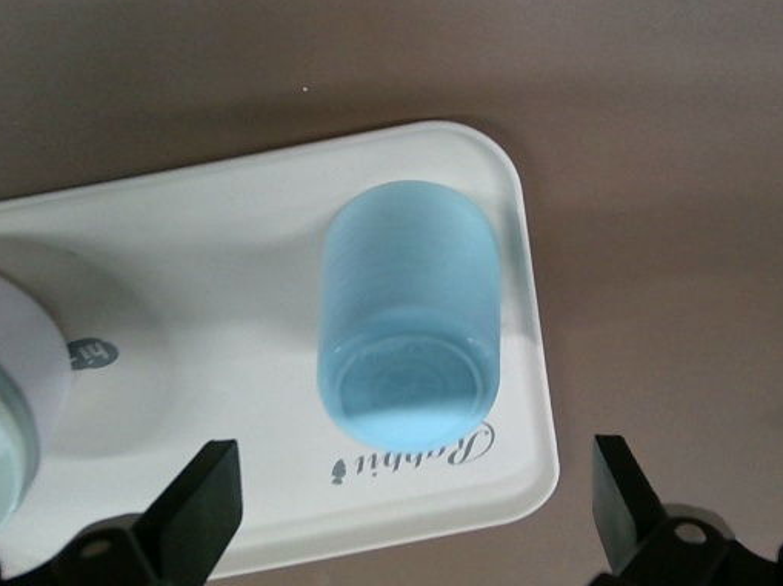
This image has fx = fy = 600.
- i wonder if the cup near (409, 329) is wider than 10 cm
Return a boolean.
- False
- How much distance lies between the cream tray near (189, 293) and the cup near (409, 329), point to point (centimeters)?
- 13.5 cm
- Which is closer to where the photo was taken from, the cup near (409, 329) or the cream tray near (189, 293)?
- The cup
